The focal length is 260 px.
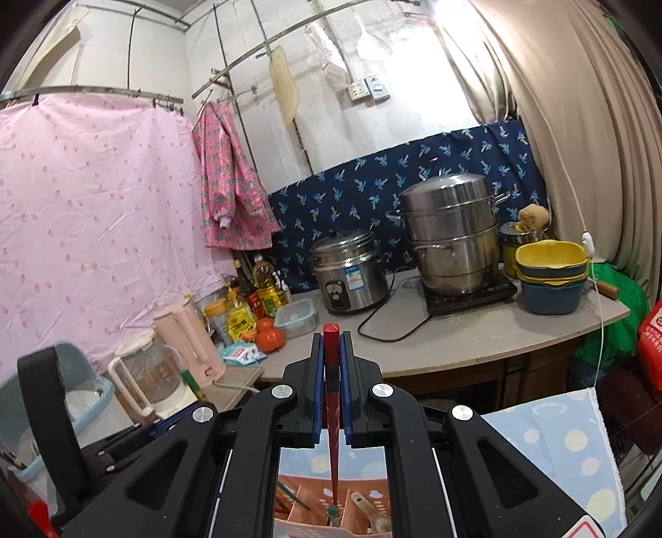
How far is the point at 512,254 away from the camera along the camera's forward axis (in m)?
0.693

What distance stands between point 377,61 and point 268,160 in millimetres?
739

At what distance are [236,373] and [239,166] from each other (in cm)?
83.5

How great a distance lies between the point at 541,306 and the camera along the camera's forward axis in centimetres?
49.0

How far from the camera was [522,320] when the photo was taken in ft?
1.713

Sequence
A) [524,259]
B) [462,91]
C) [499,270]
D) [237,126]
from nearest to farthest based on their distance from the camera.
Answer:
1. [524,259]
2. [499,270]
3. [462,91]
4. [237,126]

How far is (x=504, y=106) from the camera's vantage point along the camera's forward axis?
2.263 feet

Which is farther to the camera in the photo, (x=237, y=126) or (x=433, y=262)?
(x=237, y=126)

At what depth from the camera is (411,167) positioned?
910 mm

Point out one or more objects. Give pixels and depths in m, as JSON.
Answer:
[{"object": "red chopstick", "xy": [332, 392], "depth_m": 0.112}]

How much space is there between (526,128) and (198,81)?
174.4 centimetres

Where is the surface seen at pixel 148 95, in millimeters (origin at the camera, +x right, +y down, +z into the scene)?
(-870, -861, 731)

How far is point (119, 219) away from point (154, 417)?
0.657m

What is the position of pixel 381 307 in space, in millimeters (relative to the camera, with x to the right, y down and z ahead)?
(170, 101, 882)

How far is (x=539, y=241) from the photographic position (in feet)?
1.891

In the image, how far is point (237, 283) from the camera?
0.970 metres

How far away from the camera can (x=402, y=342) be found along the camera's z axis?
2.105ft

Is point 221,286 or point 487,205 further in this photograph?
point 221,286
